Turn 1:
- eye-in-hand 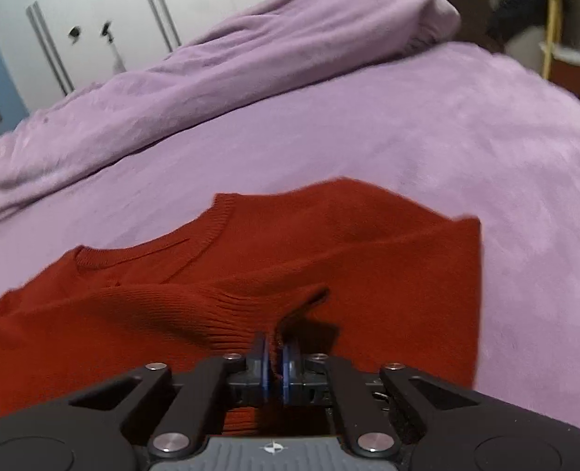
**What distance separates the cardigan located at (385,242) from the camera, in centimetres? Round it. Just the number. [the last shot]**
18

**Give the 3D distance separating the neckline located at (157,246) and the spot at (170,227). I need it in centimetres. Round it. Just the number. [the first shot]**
4

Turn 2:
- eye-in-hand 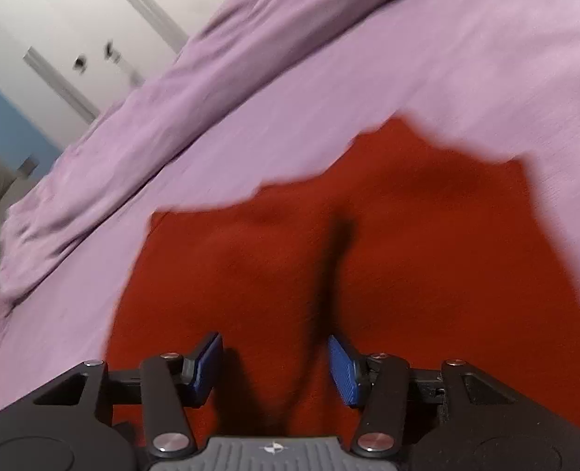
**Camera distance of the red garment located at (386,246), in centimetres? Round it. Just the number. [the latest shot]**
15

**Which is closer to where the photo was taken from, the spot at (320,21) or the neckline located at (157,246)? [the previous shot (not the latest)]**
neckline located at (157,246)

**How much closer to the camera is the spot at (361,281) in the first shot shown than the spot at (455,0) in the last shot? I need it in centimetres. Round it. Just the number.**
17

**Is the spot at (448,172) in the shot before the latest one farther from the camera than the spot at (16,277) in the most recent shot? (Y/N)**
N

